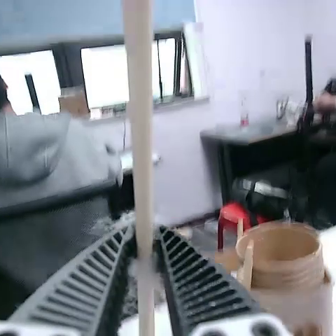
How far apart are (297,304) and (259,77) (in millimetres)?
2535

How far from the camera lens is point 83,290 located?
86 mm

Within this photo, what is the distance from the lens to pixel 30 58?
2.05 metres

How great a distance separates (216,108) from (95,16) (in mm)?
1100

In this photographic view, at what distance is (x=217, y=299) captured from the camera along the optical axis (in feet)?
0.29

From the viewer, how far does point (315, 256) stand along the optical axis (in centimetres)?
27.5

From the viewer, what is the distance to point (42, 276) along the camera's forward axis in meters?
0.72

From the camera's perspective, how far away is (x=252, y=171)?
237.9 cm

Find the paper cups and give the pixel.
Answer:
[281,260]

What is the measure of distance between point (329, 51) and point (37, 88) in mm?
2378

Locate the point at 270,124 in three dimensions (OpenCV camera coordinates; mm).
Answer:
(716, -302, 2270)

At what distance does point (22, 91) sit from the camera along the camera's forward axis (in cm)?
207.6

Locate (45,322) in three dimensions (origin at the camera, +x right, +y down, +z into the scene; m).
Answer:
(-0.030, 0.037, 0.076)

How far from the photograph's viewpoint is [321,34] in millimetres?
2707

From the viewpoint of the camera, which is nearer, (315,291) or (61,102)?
(315,291)

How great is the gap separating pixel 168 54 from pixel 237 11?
24.79 inches

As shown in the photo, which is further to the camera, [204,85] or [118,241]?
[204,85]

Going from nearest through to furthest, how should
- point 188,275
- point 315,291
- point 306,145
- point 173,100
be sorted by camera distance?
point 188,275 < point 315,291 < point 306,145 < point 173,100
